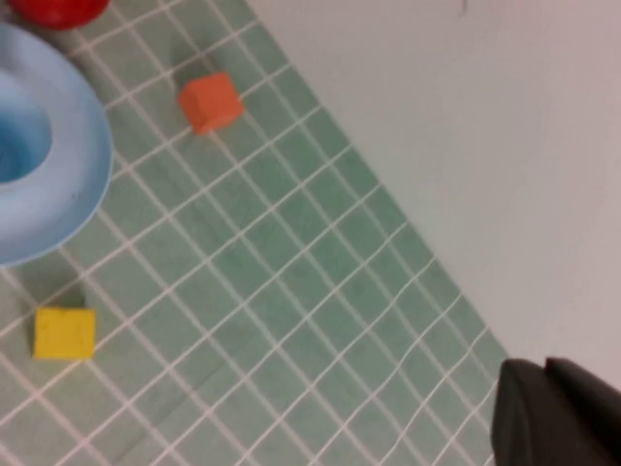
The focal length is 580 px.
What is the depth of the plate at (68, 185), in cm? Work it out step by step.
Real size ≈ 15.0 cm
Edge pixels: (56, 51), (56, 248)
Size in the image = 248 - 51 = 197 px
Depth = focal length * real size / size in the image = 580 * 15.0 / 197 = 44.2 cm
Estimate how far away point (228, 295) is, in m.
0.508
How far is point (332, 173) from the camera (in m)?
0.588
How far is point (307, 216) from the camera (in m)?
0.563
